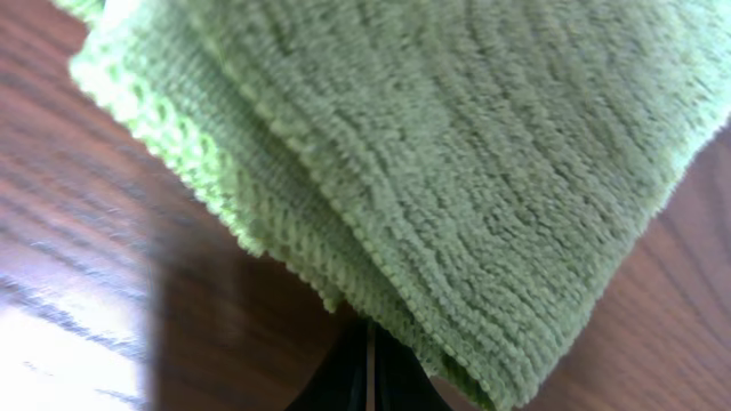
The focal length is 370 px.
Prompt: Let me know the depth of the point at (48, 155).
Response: Approx. 77 millimetres.

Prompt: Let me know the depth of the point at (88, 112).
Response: Approx. 80 millimetres.

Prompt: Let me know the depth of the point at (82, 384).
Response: Approx. 80 millimetres.

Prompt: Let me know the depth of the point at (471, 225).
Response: Approx. 93 millimetres.

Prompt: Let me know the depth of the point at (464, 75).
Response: Approx. 93 millimetres.

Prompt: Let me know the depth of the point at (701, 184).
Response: Approx. 153 millimetres.

